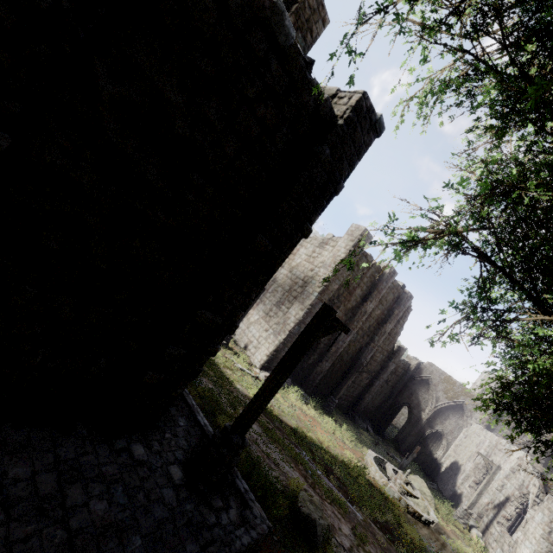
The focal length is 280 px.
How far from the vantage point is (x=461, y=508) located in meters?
18.8

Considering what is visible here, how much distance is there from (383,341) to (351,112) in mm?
24247

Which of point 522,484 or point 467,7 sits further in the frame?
point 522,484

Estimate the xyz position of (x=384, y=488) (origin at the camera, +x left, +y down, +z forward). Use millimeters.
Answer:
(-5586, 10926, 14242)

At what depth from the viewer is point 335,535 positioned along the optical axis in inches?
337

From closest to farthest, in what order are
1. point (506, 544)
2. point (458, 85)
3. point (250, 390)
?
point (458, 85) → point (250, 390) → point (506, 544)

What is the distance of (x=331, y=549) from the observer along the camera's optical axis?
25.3 feet

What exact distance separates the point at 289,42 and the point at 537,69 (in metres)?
3.69

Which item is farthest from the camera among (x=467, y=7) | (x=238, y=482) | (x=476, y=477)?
(x=476, y=477)

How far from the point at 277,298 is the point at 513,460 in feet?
68.5

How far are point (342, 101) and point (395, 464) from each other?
2464cm

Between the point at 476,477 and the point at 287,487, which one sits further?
the point at 476,477

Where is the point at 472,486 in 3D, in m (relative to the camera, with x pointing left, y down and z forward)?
(-16.49, 17.73, 23.30)

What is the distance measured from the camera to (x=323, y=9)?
31.2ft

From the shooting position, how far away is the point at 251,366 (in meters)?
18.5

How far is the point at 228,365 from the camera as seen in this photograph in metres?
15.8

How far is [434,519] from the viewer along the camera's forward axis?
14070 mm

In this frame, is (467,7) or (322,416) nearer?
(467,7)

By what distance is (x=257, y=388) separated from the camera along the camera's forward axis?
15.6m

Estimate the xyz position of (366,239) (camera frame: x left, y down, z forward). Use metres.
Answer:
(-6.42, -2.61, 19.66)

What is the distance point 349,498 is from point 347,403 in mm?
16842

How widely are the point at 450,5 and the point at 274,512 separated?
10335 millimetres

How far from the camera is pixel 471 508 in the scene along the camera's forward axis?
18578 millimetres
